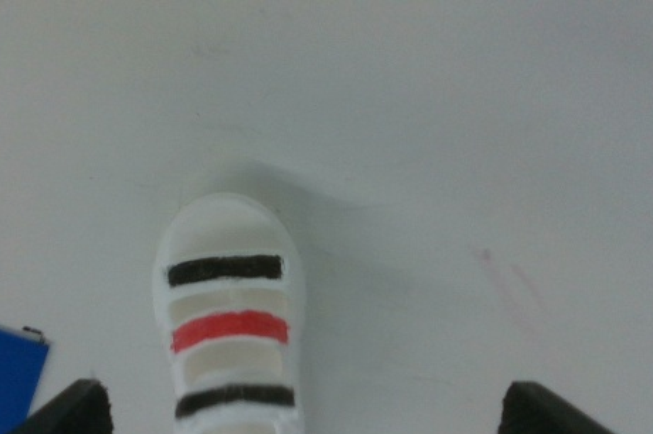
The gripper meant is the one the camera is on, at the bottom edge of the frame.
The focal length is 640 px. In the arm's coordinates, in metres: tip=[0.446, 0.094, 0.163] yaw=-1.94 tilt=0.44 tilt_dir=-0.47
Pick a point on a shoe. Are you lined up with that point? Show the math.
Shoe: pixel (229, 284)
Spot straight below the gripper: (276, 382)
Offset right in the picture: about -0.015 m
Offset up in the picture: about 0.032 m
Picture right, in the arm's axes = (cos(yaw), sin(yaw)) = (cos(-1.94), sin(-1.94)) = (-0.361, -0.933)
Picture up, in the arm's axes = (-sin(yaw), cos(yaw)) = (0.933, -0.361)
Move = offset right * picture right + offset up * picture up = -0.015 * (-0.361, -0.933) + 0.032 * (0.933, -0.361) = (0.035, 0.002) m
Goal = tip + move = (0.446, 0.094) + (0.035, 0.002) = (0.481, 0.096) m
Distance to move = sqrt(0.035^2 + 0.002^2) = 0.035 m
Lined up (within 0.02 m)? 0.035 >= 0.02, so no
